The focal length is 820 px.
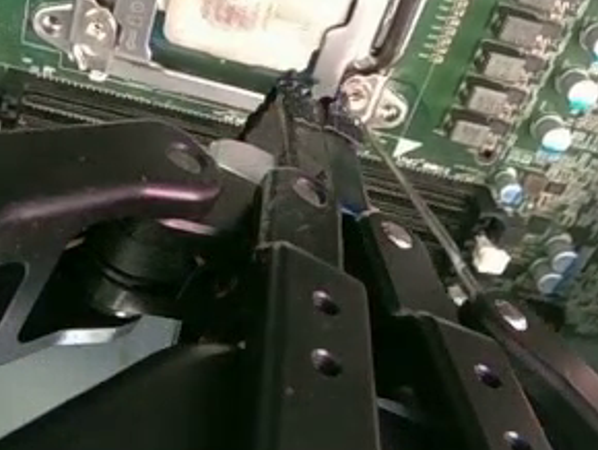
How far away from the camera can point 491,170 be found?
0.787ft

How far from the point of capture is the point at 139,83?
0.217 m

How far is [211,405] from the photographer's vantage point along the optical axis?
80mm

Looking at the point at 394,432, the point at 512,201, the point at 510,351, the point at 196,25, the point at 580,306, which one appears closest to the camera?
the point at 394,432

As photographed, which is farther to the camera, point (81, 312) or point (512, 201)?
point (512, 201)

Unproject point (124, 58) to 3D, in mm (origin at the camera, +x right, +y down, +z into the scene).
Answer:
(-45, -43, 209)

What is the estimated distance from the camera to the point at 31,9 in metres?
0.204

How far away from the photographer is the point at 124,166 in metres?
0.101

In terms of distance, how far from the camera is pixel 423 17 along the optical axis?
211mm

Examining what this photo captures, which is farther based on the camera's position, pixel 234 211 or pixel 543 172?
pixel 543 172

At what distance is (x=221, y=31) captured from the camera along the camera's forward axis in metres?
0.202

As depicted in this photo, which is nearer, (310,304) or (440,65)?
(310,304)

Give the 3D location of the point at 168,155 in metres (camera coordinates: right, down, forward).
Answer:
(-0.018, -0.009, 0.108)

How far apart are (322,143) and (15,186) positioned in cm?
6.8

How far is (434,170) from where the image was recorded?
239 millimetres

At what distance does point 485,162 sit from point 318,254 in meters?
0.142

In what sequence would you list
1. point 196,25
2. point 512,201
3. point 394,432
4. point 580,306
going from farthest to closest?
1. point 580,306
2. point 512,201
3. point 196,25
4. point 394,432

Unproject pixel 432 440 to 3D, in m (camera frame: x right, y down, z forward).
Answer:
(0.014, 0.023, 0.090)

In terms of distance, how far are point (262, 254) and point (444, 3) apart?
131 millimetres

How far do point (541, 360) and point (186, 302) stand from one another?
0.048m

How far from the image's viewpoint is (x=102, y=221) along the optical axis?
10.4 cm
